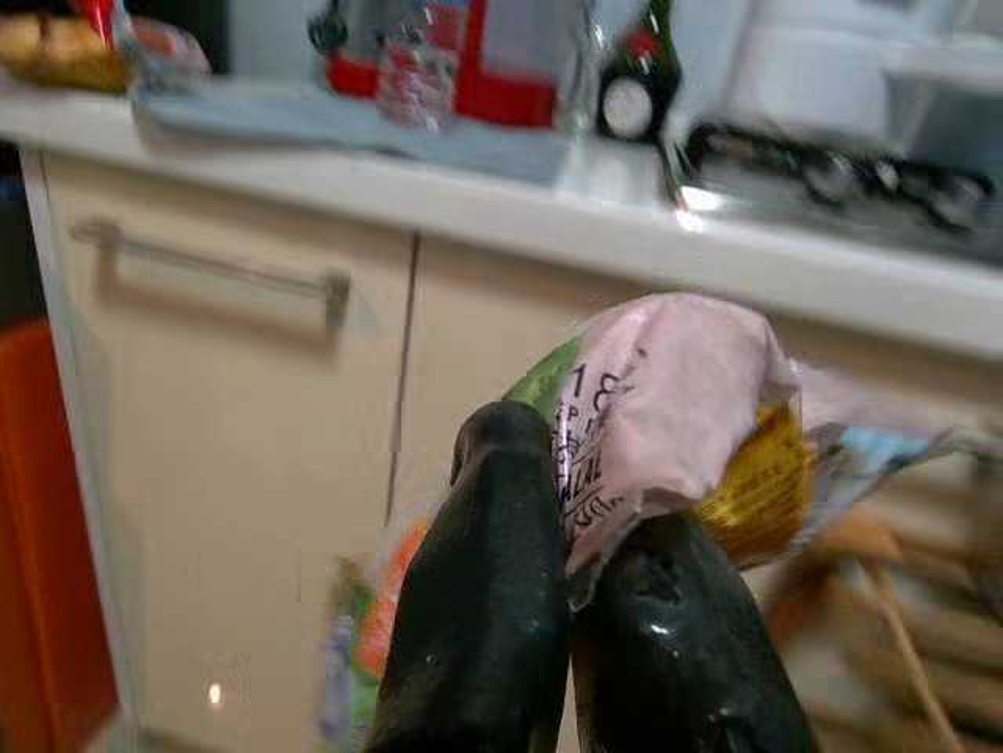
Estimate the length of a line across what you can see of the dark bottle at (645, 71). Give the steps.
Actual size ≈ 8.4 cm
Edges: (613, 58), (679, 85)
Apparent size = √((679 − 613)² + (85 − 58)²) = 71 px
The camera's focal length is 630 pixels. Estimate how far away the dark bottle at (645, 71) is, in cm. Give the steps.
Depth = focal length × actual size / apparent size = 630 × 8.4 / 71 = 74.5 cm
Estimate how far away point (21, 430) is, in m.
0.520
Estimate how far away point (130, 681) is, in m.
0.724
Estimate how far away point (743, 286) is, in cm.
36.3
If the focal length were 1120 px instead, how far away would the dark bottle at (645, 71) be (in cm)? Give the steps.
Depth = focal length × actual size / apparent size = 1120 × 8.4 / 71 = 132.5 cm
